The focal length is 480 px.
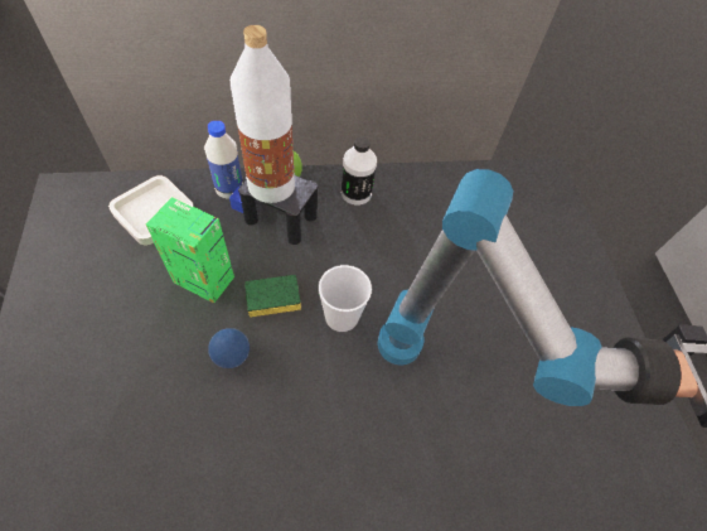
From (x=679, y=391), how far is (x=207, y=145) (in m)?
0.842

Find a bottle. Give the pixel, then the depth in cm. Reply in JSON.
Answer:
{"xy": [223, 160], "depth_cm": 93.8}

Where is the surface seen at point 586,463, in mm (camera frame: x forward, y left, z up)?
(788, -388, -329)

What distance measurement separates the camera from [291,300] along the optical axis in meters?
0.879

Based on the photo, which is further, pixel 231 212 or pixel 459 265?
pixel 231 212

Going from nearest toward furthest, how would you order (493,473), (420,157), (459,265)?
(459,265)
(493,473)
(420,157)

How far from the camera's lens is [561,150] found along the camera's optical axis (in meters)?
2.526

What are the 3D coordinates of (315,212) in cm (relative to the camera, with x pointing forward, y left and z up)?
(99.8, 7.8, 10.9)

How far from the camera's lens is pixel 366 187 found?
39.56 inches

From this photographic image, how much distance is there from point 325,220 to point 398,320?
0.351 meters

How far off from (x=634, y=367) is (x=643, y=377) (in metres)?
0.013

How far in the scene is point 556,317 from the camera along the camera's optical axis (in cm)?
51.4

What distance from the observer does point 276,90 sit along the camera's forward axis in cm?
71.8

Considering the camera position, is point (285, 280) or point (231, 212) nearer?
point (285, 280)

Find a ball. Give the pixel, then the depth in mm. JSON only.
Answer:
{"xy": [228, 348], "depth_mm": 786}

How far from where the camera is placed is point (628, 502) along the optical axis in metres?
0.760

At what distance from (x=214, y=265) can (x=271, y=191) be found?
0.169 metres

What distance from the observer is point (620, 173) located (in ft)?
8.103

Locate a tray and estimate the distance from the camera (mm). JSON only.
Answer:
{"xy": [144, 206], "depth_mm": 1000}

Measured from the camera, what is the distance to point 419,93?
1358mm
